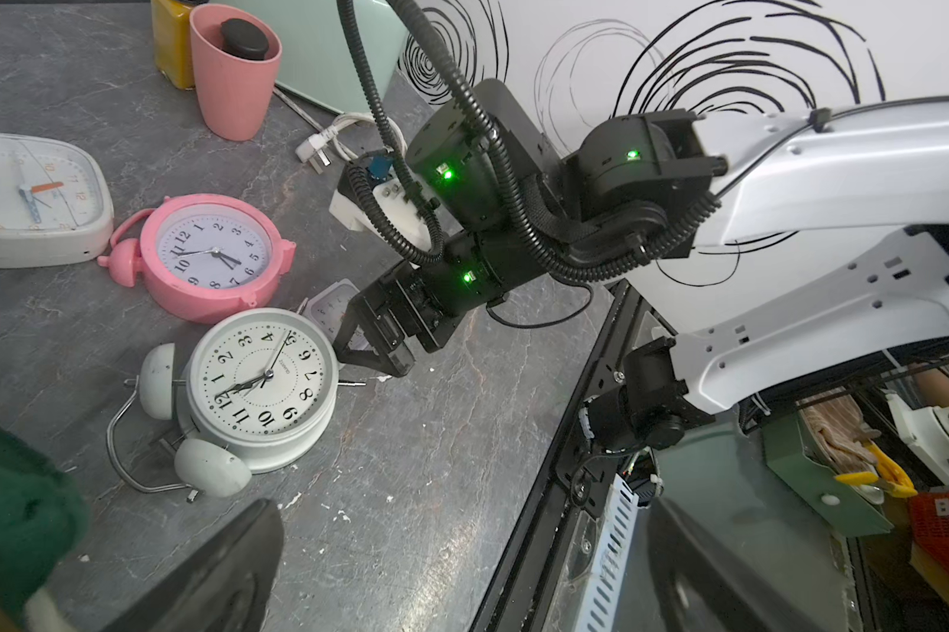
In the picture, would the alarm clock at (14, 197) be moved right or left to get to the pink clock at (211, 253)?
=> Right
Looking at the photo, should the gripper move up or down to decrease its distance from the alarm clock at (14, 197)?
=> Up
